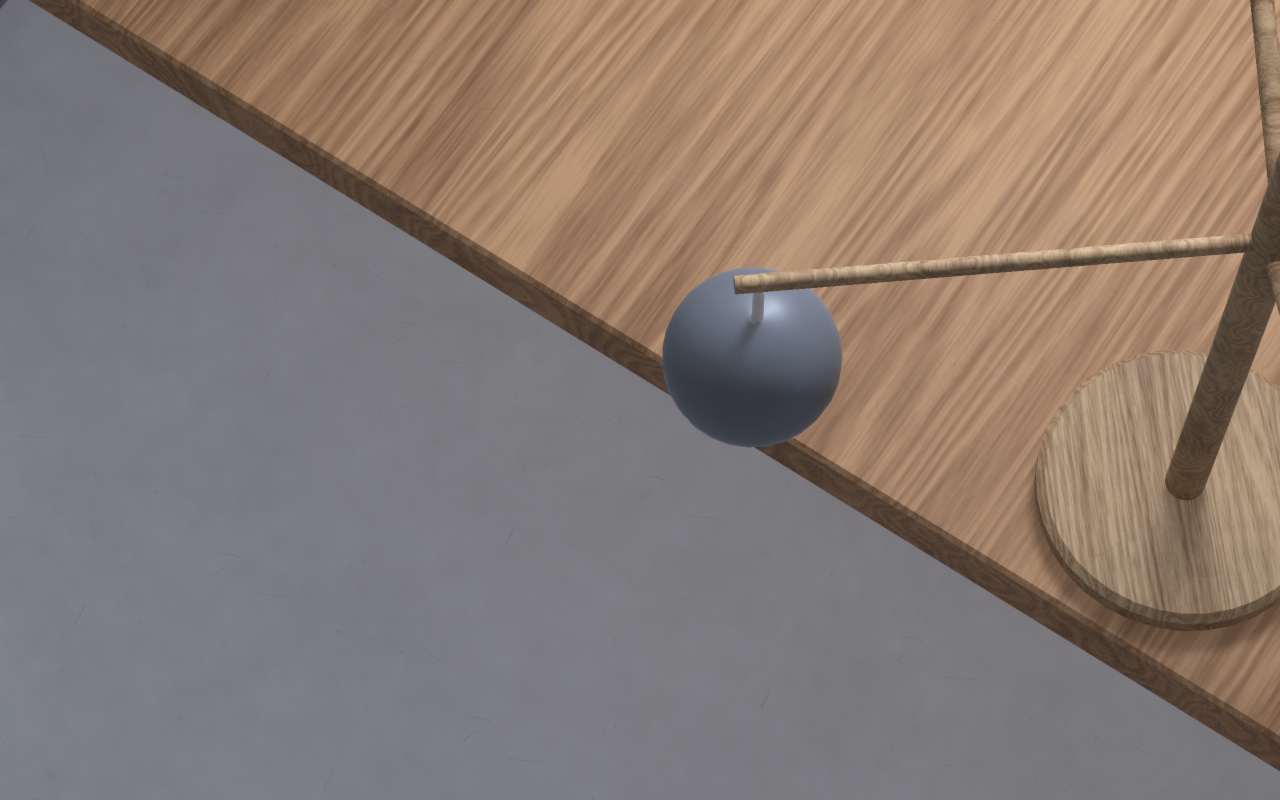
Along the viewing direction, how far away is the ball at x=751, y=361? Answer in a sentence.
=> The distance from the camera to the ball at x=751, y=361 is 1.09 m.
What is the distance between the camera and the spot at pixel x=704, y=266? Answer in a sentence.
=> The distance from the camera to the spot at pixel x=704, y=266 is 1.32 m.
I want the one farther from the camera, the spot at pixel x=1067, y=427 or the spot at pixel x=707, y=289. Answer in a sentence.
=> Comparing the spot at pixel x=1067, y=427 with the spot at pixel x=707, y=289, the object at greater depth is the spot at pixel x=1067, y=427.
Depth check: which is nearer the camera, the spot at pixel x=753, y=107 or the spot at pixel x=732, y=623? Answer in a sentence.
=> Out of the spot at pixel x=753, y=107 and the spot at pixel x=732, y=623, closest to the camera is the spot at pixel x=753, y=107.
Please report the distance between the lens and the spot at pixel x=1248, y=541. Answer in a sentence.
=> The distance between the lens and the spot at pixel x=1248, y=541 is 1.26 m.
